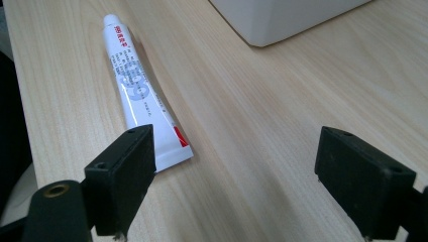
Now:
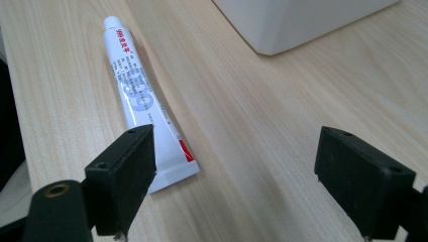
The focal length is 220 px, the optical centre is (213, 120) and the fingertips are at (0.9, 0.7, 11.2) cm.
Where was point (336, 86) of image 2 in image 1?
[327, 74]
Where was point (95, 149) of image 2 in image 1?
[95, 138]
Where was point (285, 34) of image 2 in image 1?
[275, 26]
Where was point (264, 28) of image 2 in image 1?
[254, 20]
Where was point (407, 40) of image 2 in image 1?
[397, 30]
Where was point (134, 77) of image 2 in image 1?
[131, 69]
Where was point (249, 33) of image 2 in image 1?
[241, 26]
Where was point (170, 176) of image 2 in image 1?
[165, 161]
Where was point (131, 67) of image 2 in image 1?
[129, 60]
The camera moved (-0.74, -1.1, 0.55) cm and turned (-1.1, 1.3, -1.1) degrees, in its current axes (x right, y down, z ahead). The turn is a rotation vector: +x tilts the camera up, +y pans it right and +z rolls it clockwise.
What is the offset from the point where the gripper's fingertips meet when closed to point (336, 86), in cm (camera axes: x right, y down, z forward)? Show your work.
Same point in image 1: (327, 74)
Lens distortion: small
Corrected for the turn = (327, 74) rotated by (1.1, -1.3, 1.1) degrees = (322, 72)
Disparity in x = 322 - 336 = -14 px
Pixels from centre = 322 - 213 = 109 px
Depth = (focal length * move right - pixels from centre * move ahead) / disparity = (220 * (-0.74) - 109 * 0.55) / (-14) = (-162.8 - 59.95) / (-14) = -222.75 / (-14) = 15.9 cm
Right of the camera = (x - centre x) * depth / focal length = (336 - 213) * 15.9 / 220 = 8.9 cm
Down from the camera = (y - centre y) * depth / focal length = (86 - 120) * 15.9 / 220 = -2.5 cm
Offset = (right, down, depth) - fingertips = (8.9, -2.5, 15.9) - (0.9, 0.7, 11.2) = (8.0, -3.2, 4.7) cm
Would closing now pinch that exact spot? no
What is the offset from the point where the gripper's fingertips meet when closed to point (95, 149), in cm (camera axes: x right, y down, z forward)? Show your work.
Same point in image 1: (95, 138)
Lens distortion: small
Corrected for the turn = (95, 138) rotated by (1.1, -1.3, 1.1) degrees = (88, 132)
Disparity in y = 132 - 149 = -17 px
Pixels from centre = 132 - 120 = 12 px
Depth = (focal length * move down - pixels from centre * move ahead) / disparity = (220 * (-1.1) - 12 * 0.55) / (-17) = (-242 - 6.6) / (-17) = -248.6 / (-17) = 14.6 cm
Right of the camera = (x - centre x) * depth / focal length = (95 - 213) * 14.6 / 220 = -7.8 cm
Down from the camera = (y - centre y) * depth / focal length = (149 - 120) * 14.6 / 220 = 1.9 cm
Offset = (right, down, depth) - fingertips = (-7.8, 1.9, 14.6) - (0.9, 0.7, 11.2) = (-8.7, 1.2, 3.4) cm
Would closing now pinch that exact spot? no
